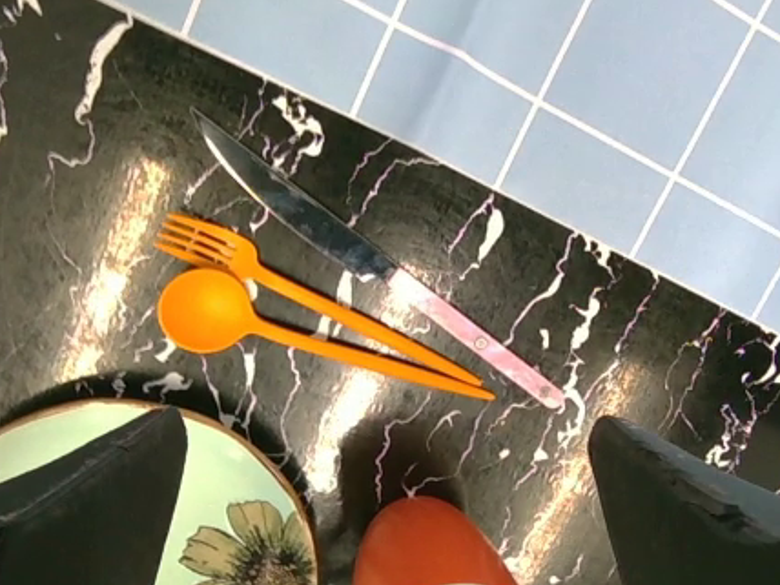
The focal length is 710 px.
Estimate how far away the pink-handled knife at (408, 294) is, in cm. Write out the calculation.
True span ≈ 22.4 cm
Edges: (204, 138), (555, 407)
Apparent span = √((555 - 204)² + (407 - 138)²) = 442 px
Distance = focal length · true span / apparent span = 710 · 22.4 / 442 = 36.0 cm
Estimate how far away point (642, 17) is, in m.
0.339
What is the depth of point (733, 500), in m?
0.097
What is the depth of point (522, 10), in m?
0.331
